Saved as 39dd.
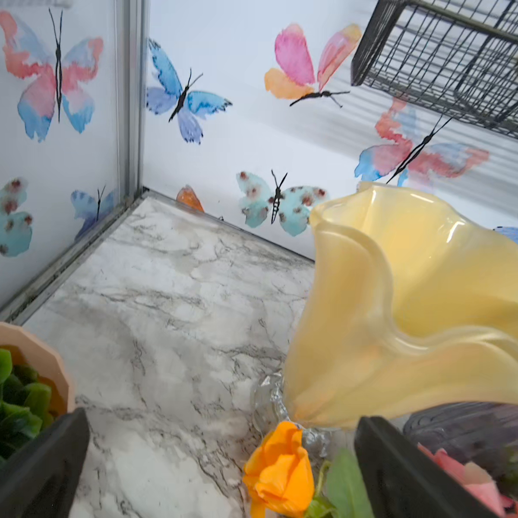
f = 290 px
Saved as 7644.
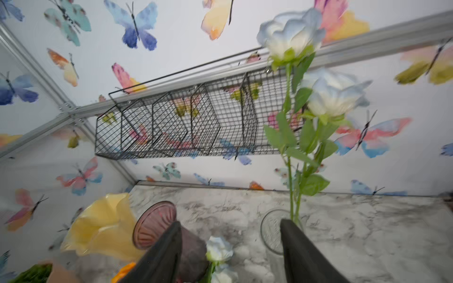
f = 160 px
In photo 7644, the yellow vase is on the left.
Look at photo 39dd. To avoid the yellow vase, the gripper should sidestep left.
